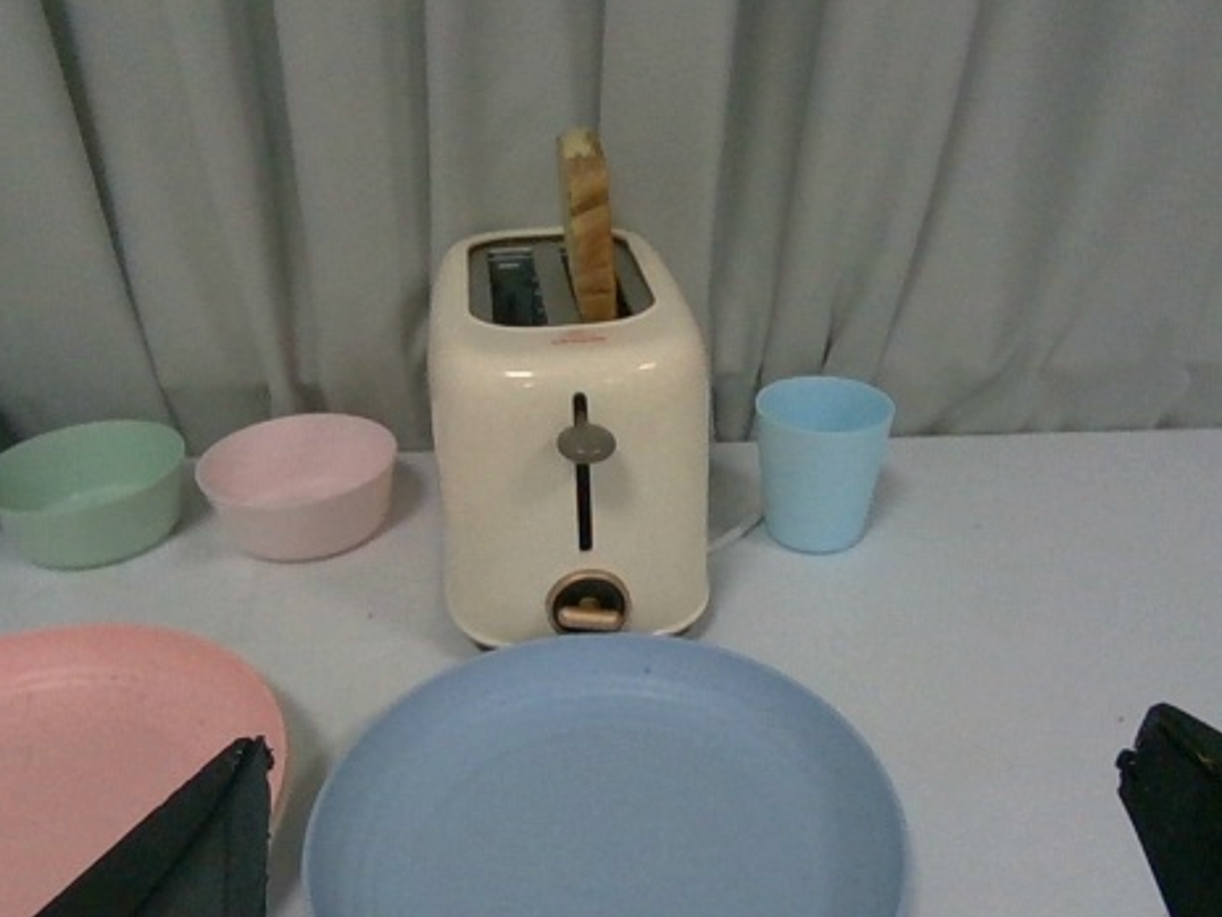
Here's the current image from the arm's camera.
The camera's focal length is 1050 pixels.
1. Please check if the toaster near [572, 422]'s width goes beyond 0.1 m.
Yes.
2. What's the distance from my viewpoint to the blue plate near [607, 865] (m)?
It's about 0.408 m away.
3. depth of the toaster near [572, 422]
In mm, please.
About 451 mm from the camera.
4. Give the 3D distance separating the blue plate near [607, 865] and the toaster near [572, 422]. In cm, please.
It comes to 18.1 cm.
